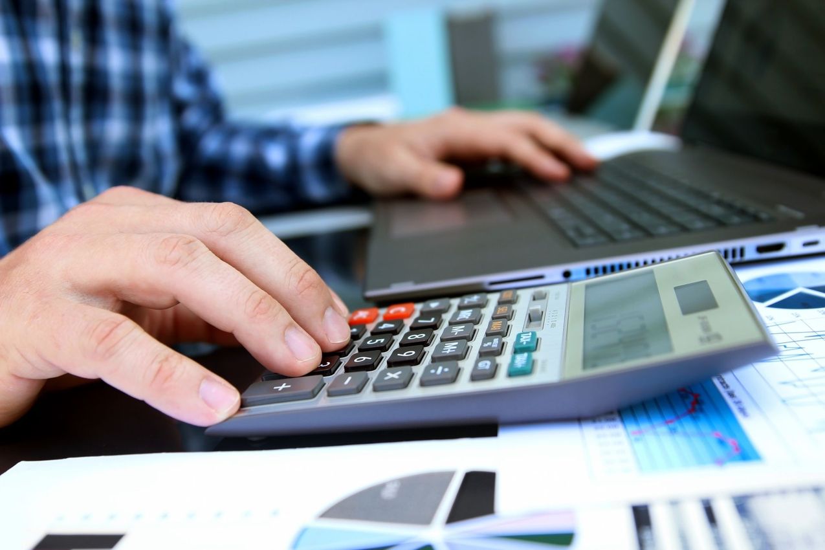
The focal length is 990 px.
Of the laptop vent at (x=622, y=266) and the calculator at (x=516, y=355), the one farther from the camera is the laptop vent.
